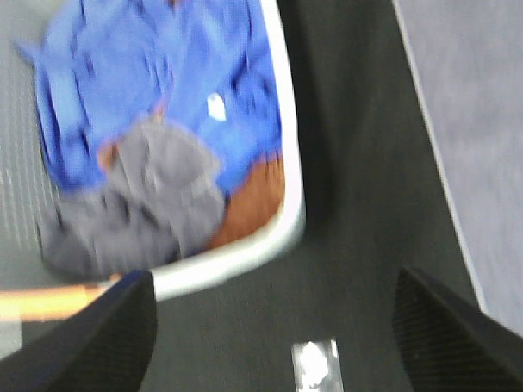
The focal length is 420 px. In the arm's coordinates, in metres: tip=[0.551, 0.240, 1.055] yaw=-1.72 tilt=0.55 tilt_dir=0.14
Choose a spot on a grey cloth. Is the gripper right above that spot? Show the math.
Grey cloth: at (147, 194)
Spot straight below the gripper: (320, 271)
Offset right in the image ~ -0.164 m
Offset up in the image ~ 0.071 m
Image right, in the arm's axes = (cos(yaw), sin(yaw)) = (cos(-1.72), sin(-1.72)) = (-0.149, -0.989)
Image up, in the arm's axes = (-sin(yaw), cos(yaw)) = (0.989, -0.149)
Move = offset right * image right + offset up * image up = -0.164 * (-0.149, -0.989) + 0.071 * (0.989, -0.149) = (0.095, 0.152) m
New position = tip + move = (0.551, 0.240) + (0.095, 0.152) = (0.646, 0.392) m
Distance to move = sqrt(0.095**2 + 0.152**2) = 0.179 m
Lined up (within 0.02 m)? 0.179 >= 0.02, so no
